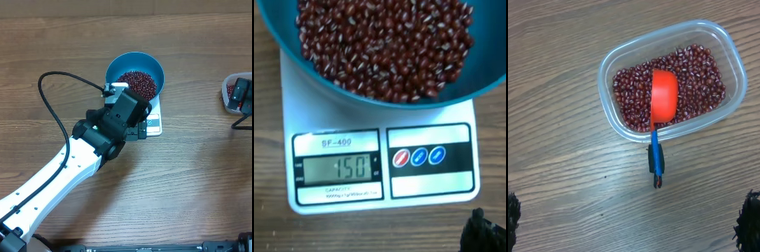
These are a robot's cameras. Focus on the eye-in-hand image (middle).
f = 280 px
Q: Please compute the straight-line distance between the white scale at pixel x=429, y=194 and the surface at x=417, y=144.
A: about 0.041 metres
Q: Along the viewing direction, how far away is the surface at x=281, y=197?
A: about 0.215 metres
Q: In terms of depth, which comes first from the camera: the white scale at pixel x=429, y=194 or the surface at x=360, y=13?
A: the surface at x=360, y=13
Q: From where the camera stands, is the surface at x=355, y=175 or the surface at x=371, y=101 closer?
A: the surface at x=371, y=101
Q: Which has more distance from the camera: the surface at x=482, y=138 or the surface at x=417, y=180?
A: the surface at x=482, y=138
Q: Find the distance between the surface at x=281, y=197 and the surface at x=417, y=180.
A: about 0.109 metres
